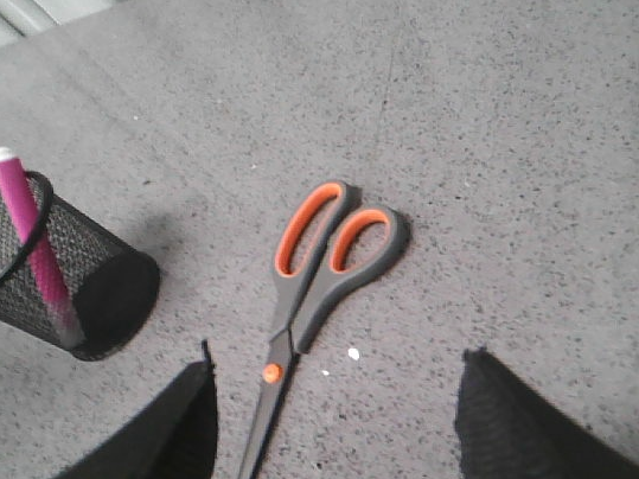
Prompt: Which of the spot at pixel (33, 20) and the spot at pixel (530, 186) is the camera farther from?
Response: The spot at pixel (33, 20)

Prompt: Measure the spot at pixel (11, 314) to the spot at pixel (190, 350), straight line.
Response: Roughly 4.0 inches

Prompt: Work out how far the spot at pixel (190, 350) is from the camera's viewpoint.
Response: Roughly 13.9 inches

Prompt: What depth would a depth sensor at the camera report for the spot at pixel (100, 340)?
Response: Roughly 14.8 inches

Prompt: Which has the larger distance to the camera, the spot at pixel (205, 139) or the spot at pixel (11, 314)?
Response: The spot at pixel (205, 139)

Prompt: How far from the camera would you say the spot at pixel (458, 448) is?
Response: Roughly 9.7 inches

